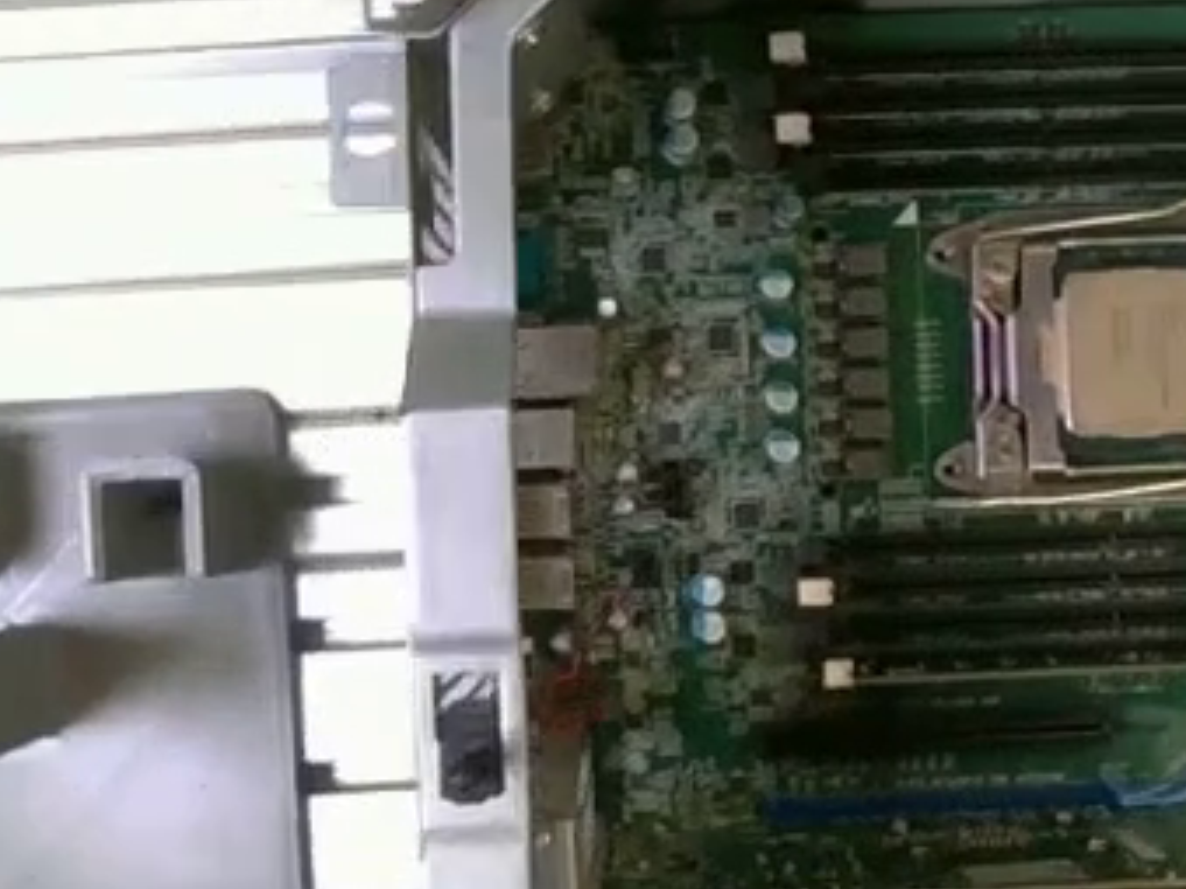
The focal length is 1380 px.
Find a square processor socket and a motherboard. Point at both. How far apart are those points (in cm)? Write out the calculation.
Square processor socket: pixel (1131, 334), depth ≈ 35.1 cm
Motherboard: pixel (1093, 449), depth ≈ 35.5 cm
Gap across the image ≈ 3.1 cm
Depth gap = 35.5 − 35.1 = 0.4 cm
Straight-line distance = √(gap across the image² + depth gap²) = √(3.1² + 0.4²) = 3.1 cm
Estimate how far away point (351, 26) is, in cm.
37.7
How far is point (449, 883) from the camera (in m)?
0.21
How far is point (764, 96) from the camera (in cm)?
35.6
